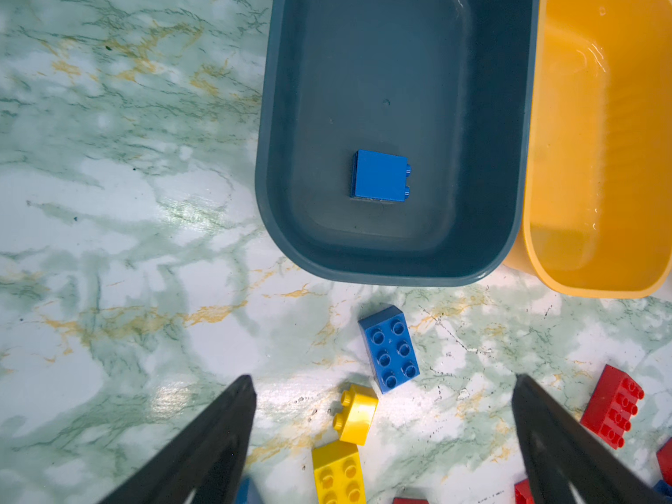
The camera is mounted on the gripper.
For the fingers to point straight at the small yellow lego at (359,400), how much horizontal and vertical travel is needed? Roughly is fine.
13 millimeters left, 117 millimeters down
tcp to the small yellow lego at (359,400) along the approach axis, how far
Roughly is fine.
77 millimeters
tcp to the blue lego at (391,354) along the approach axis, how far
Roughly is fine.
94 millimeters
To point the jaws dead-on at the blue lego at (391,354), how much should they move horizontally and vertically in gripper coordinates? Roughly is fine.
11 millimeters right, 93 millimeters down
